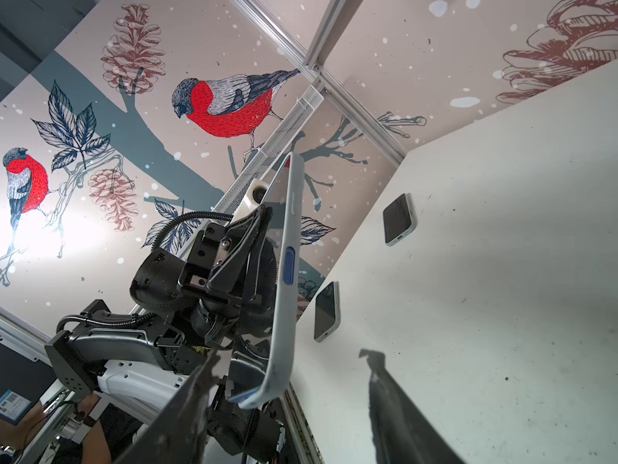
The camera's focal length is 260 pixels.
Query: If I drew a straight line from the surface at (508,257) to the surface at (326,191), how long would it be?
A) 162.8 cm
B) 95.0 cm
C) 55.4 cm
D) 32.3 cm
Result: C) 55.4 cm
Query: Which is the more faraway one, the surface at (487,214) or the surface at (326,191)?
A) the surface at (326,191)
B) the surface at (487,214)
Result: A) the surface at (326,191)
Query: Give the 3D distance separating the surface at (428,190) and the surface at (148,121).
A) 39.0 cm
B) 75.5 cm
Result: B) 75.5 cm
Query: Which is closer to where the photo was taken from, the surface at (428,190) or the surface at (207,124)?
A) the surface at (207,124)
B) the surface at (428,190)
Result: B) the surface at (428,190)
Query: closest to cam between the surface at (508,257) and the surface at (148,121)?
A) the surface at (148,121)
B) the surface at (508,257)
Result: B) the surface at (508,257)
